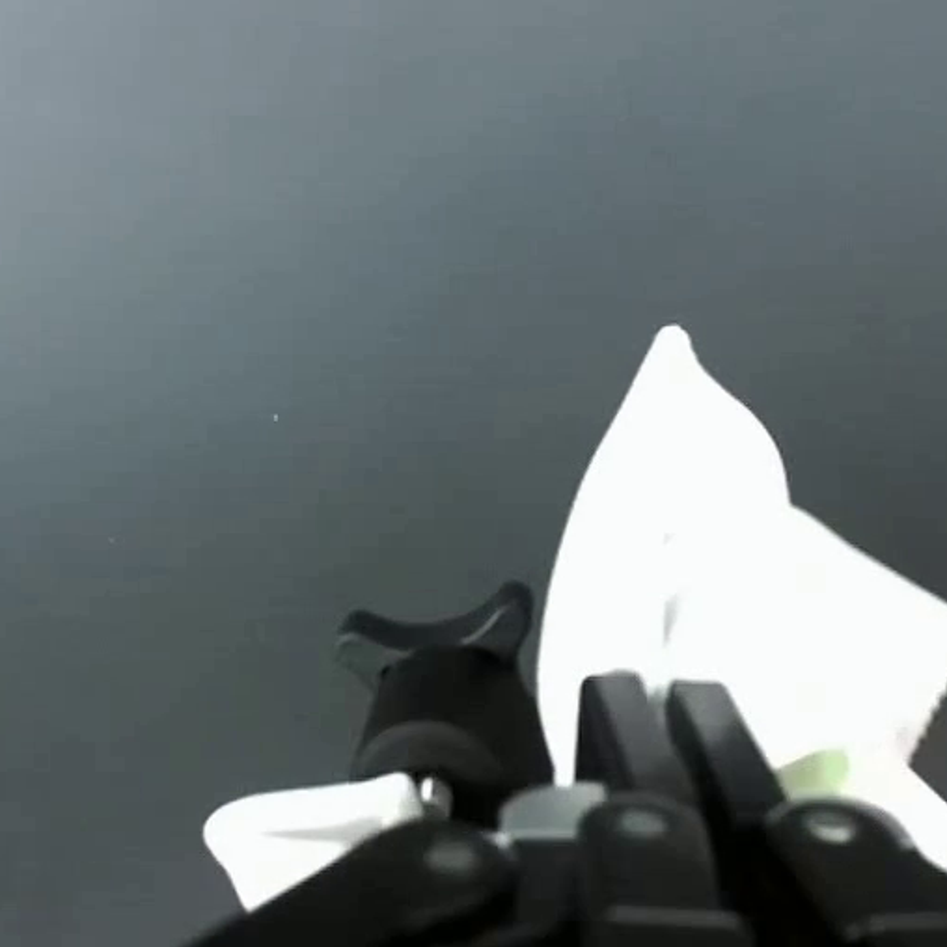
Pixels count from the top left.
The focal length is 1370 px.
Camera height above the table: 0.413 m.
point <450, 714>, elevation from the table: 0.235 m.
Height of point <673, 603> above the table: 0.241 m.
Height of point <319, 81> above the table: 0.000 m.
